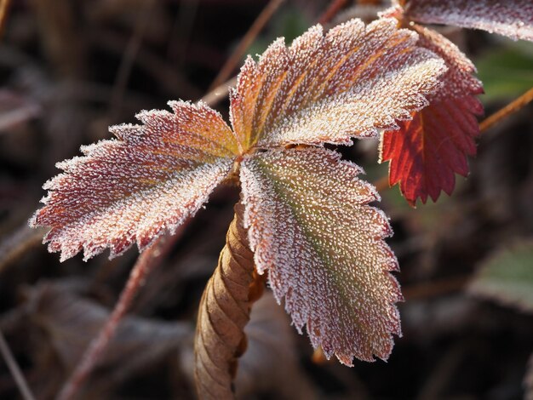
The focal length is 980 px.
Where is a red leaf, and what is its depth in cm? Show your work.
Position in the image: (136, 182)
Opposite edges: (44, 238), (228, 128)
Span in the image = sqrt((228 - 44)^2 + (238 - 128)^2) = 214 px
True span: about 3.4 cm
Depth = focal length * true span / span in the image = 980 * 3.4 / 214 = 15.6 cm
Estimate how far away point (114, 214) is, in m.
0.152
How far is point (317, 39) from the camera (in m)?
0.160
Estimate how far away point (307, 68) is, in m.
0.160
